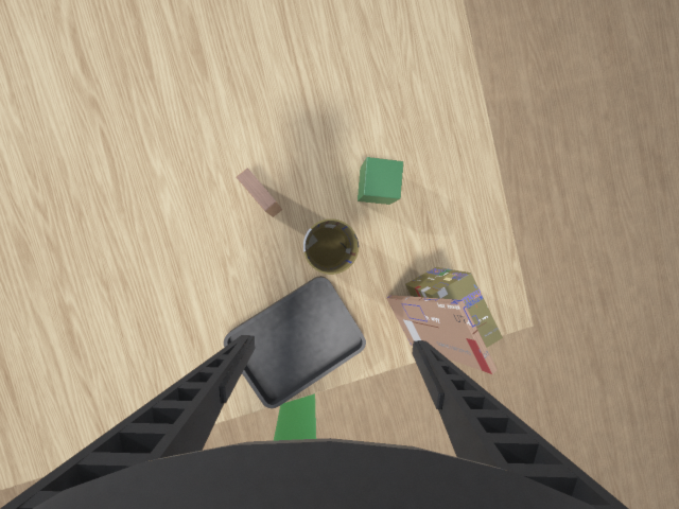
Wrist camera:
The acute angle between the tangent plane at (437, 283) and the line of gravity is 0 degrees.
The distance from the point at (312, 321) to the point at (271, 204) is 13.4 cm.
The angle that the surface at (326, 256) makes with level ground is 0 degrees.
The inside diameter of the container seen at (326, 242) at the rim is 4.6 cm.
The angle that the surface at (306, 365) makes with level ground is 0 degrees.
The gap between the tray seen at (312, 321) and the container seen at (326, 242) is 1.0 cm.
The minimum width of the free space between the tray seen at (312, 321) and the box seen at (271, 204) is 7.9 cm.
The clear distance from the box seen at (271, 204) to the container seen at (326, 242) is 3.8 cm.
